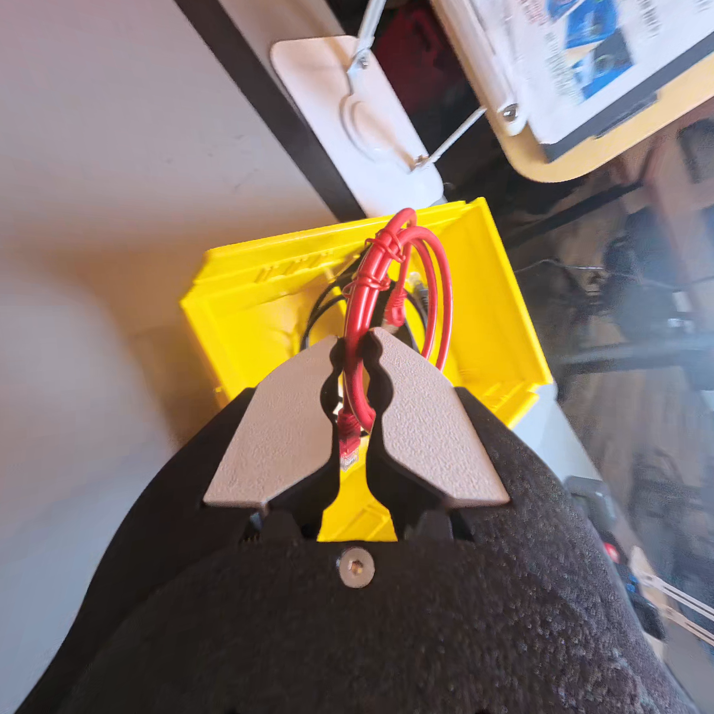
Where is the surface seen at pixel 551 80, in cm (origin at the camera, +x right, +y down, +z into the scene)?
(14.9, -21.2, 23.0)

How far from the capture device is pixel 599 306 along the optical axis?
72.04 inches

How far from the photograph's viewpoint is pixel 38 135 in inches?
8.08

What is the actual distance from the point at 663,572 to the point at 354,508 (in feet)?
12.375

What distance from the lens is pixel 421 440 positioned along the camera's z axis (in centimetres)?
7.7

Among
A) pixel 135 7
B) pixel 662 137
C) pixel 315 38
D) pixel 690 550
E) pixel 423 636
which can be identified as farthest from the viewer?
pixel 690 550

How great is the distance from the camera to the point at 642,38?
0.206m

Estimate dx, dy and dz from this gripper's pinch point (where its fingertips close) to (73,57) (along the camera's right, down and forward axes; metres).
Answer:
(-0.210, -0.214, 0.079)

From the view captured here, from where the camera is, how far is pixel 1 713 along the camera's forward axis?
0.160 metres

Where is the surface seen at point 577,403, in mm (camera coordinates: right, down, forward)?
(1543, 327, 2098)

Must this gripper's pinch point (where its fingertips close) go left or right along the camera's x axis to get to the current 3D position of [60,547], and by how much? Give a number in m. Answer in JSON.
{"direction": "left", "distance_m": 0.179}

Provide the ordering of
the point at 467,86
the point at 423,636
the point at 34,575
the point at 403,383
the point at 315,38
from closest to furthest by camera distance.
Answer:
1. the point at 423,636
2. the point at 403,383
3. the point at 34,575
4. the point at 315,38
5. the point at 467,86

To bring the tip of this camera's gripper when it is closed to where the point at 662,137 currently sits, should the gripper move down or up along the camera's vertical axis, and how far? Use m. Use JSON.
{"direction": "up", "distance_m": 0.924}

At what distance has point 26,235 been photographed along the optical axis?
0.195 m

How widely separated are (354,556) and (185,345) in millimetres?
230

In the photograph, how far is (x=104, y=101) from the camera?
23.0 centimetres

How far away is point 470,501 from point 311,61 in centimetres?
46.5

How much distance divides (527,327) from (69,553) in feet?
1.353

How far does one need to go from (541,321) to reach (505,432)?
88.22 inches

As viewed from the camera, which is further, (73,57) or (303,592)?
(73,57)

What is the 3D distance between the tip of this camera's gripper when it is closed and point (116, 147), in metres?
0.253

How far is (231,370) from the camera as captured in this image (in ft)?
0.663

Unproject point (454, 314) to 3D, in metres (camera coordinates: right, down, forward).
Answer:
(0.122, -0.053, 0.371)

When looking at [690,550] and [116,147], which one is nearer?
[116,147]

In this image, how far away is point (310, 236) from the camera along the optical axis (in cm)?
19.1

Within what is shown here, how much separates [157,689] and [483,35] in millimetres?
359
